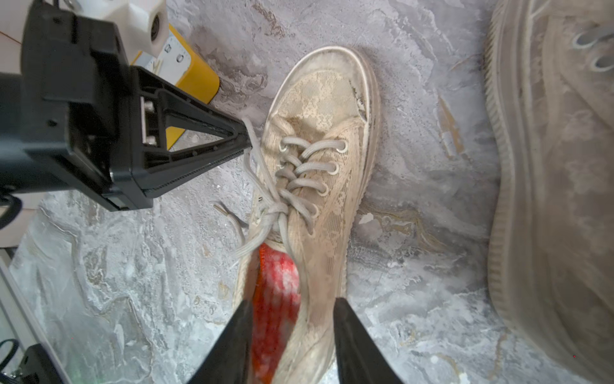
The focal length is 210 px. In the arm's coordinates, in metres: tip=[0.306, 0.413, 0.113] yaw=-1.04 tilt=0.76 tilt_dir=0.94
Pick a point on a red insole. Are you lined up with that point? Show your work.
Red insole: at (276, 292)
Where the gripper would land, going straight down: (312, 298)
Offset right in the image ≈ -0.029 m
Offset up in the image ≈ -0.003 m
Image right, in the arm's axes = (cos(yaw), sin(yaw)) = (cos(-1.04), sin(-1.04)) = (0.506, -0.862)
Image up, in the arm's axes = (-sin(yaw), cos(yaw)) = (0.862, 0.506)
Move = offset right × image right + offset up × image up = -0.029 × (0.506, -0.862) + (-0.003) × (0.862, 0.506) = (-0.017, 0.023) m
Goal = tip + move = (0.306, 0.413) + (-0.017, 0.023) = (0.289, 0.436) m
Length of the move = √((-0.017)² + 0.023²) = 0.029 m
Lined up (within 0.02 m)? 0.029 ≥ 0.02, so no
